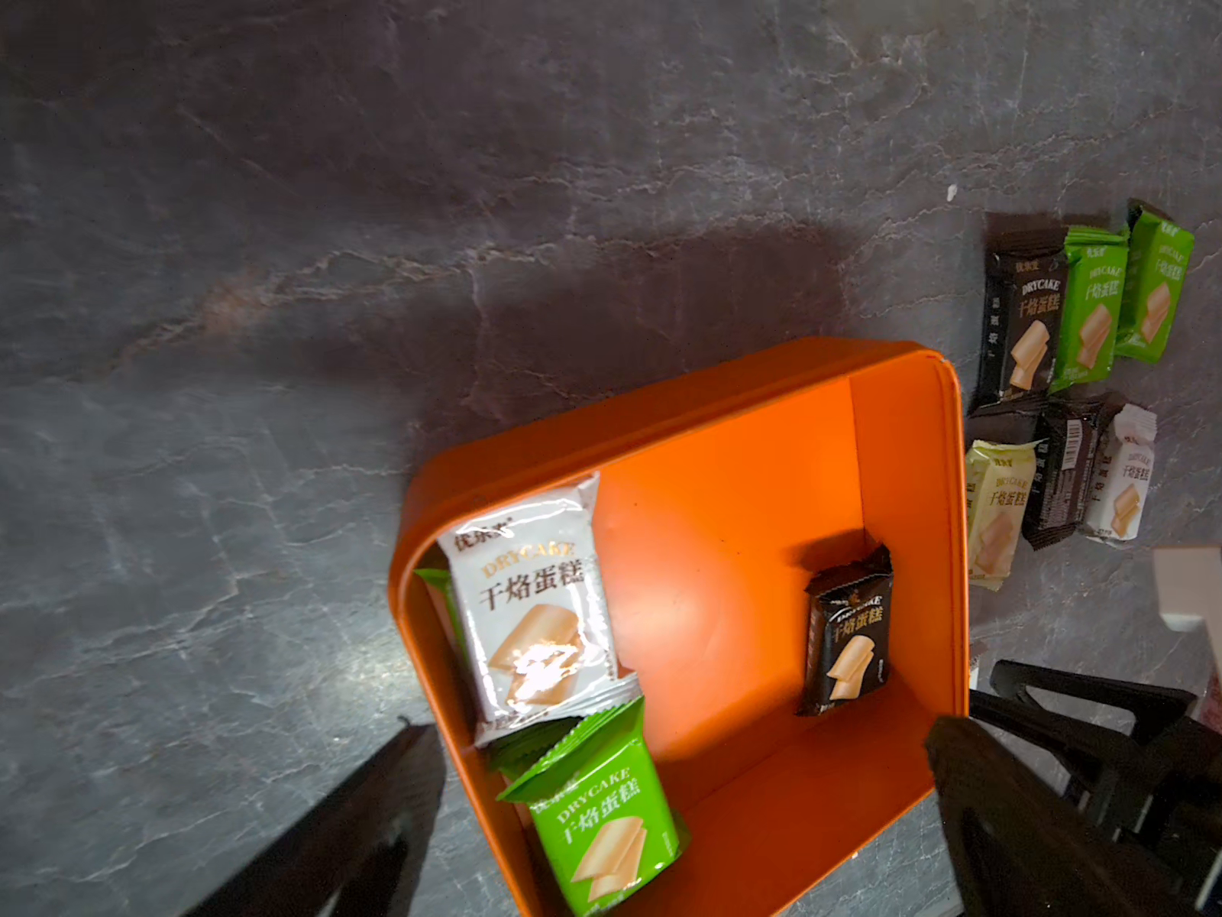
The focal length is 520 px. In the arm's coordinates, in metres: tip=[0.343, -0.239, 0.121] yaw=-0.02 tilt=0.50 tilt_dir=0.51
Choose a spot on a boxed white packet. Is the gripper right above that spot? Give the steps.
Boxed white packet: at (535, 612)
Going straight down, the gripper lands at: (586, 578)
Offset right in the picture ≈ -0.016 m
Offset up in the picture ≈ -0.008 m
Picture right, in the arm's axes = (cos(yaw), sin(yaw)) = (cos(-0.02), sin(-0.02)) = (1.000, -0.020)
Picture up, in the arm's axes = (-sin(yaw), cos(yaw)) = (0.020, 1.000)
Move = offset right × picture right + offset up × picture up = -0.016 × (1.000, -0.020) + (-0.008) × (0.020, 1.000) = (-0.016, -0.008) m
Goal = tip + move = (0.343, -0.239) + (-0.016, -0.008) = (0.327, -0.247) m
Distance to move = √((-0.016)² + (-0.008)²) = 0.018 m
Lined up (within 0.02 m)? 0.018 < 0.02, so yes
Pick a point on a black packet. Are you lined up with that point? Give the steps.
Black packet: at (848, 635)
Going straight down, the gripper lands at: (586, 578)
Offset right in the picture ≈ 0.123 m
Offset up in the picture ≈ -0.059 m
Picture right, in the arm's axes = (cos(yaw), sin(yaw)) = (cos(-0.02), sin(-0.02)) = (1.000, -0.020)
Picture up, in the arm's axes = (-sin(yaw), cos(yaw)) = (0.020, 1.000)
Move = offset right × picture right + offset up × picture up = 0.123 × (1.000, -0.020) + (-0.059) × (0.020, 1.000) = (0.122, -0.061) m
Goal = tip + move = (0.343, -0.239) + (0.122, -0.061) = (0.465, -0.300) m
Distance to move = √(0.122² + (-0.061)²) = 0.136 m
Lined up (within 0.02 m)? 0.136 ≥ 0.02, so no
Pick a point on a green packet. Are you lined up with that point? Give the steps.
Green packet: at (602, 818)
Going straight down, the gripper lands at: (586, 578)
Offset right in the picture ≈ 0.002 m
Offset up in the picture ≈ -0.088 m
Picture right, in the arm's axes = (cos(yaw), sin(yaw)) = (cos(-0.02), sin(-0.02)) = (1.000, -0.020)
Picture up, in the arm's axes = (-sin(yaw), cos(yaw)) = (0.020, 1.000)
Move = offset right × picture right + offset up × picture up = 0.002 × (1.000, -0.020) + (-0.088) × (0.020, 1.000) = (0.000, -0.088) m
Goal = tip + move = (0.343, -0.239) + (0.000, -0.088) = (0.343, -0.327) m
Distance to move = √(0.000² + (-0.088)²) = 0.088 m
Lined up (within 0.02 m)? 0.088 ≥ 0.02, so no
